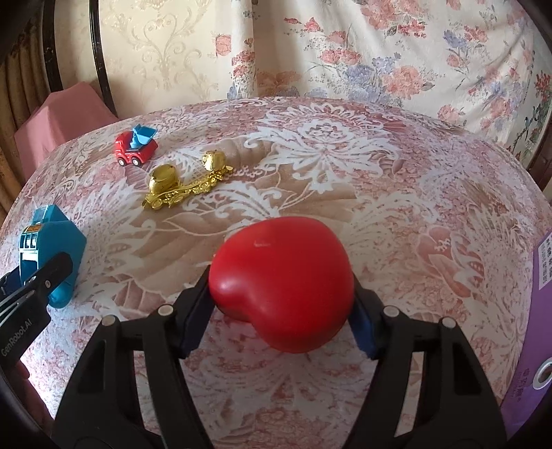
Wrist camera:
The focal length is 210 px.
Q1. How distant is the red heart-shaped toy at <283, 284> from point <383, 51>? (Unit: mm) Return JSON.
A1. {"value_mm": 608}

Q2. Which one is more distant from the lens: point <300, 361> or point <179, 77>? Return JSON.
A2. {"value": "point <179, 77>"}

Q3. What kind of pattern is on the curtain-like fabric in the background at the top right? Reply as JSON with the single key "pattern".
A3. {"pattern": "floral"}

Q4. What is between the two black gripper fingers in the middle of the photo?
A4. A shiny red rounded object

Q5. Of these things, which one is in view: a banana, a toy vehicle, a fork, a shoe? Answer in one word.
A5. vehicle

